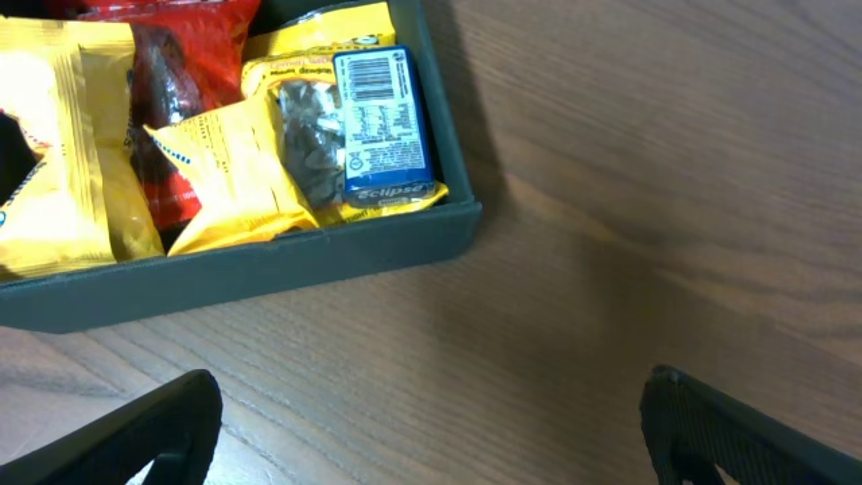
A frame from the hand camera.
Prompt: If a grasp were aimed at the exact centre of this view, on which side of the yellow packet at pixel [220, 146] would the gripper close, right or left?
Response: right

Prompt: Sweeping the white barcode packet at pixel [387, 163] away from the yellow packet at pixel [220, 146] means moving it which way in the image, left or right?
Response: right

